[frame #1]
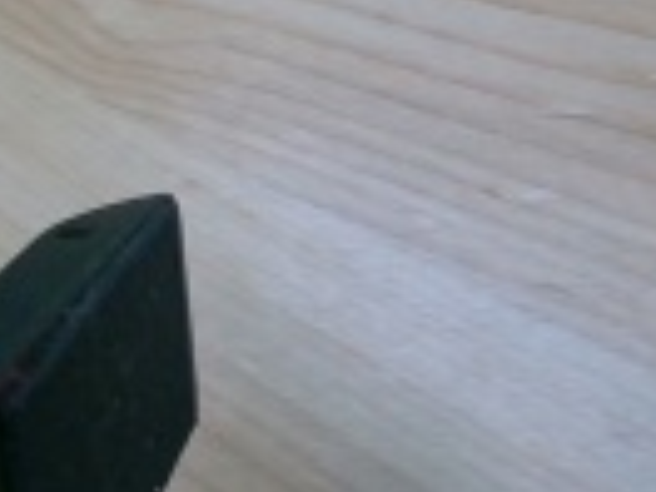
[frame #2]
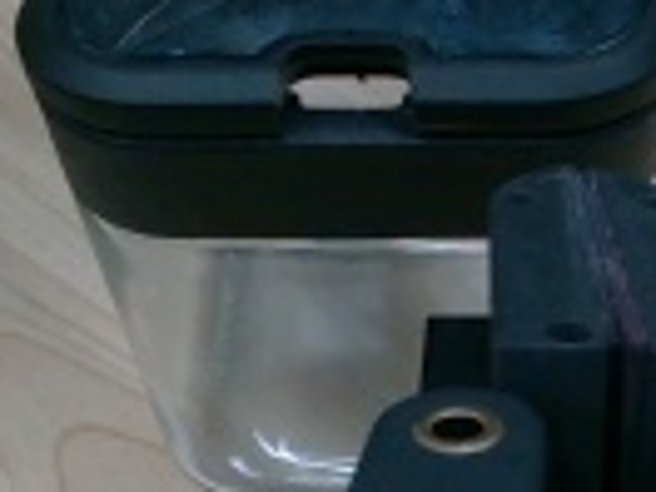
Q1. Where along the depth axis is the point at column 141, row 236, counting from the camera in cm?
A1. 12.8 cm

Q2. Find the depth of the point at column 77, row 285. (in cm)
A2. 21.4 cm

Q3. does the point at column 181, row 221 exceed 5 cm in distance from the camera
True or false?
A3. true

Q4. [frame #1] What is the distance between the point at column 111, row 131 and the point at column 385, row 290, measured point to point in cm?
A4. 4.6 cm

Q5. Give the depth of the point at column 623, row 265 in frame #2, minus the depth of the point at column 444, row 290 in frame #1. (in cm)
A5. -4.9 cm

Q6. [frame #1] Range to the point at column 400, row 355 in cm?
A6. 13.0 cm

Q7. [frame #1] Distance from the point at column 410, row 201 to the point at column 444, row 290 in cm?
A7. 1.4 cm

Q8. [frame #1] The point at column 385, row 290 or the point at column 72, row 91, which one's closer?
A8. the point at column 385, row 290

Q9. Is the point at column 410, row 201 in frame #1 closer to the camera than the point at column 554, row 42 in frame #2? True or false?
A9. false

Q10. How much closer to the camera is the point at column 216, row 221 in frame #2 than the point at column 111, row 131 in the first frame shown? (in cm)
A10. 3.2 cm

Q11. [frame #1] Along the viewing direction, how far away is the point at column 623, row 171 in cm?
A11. 14.0 cm

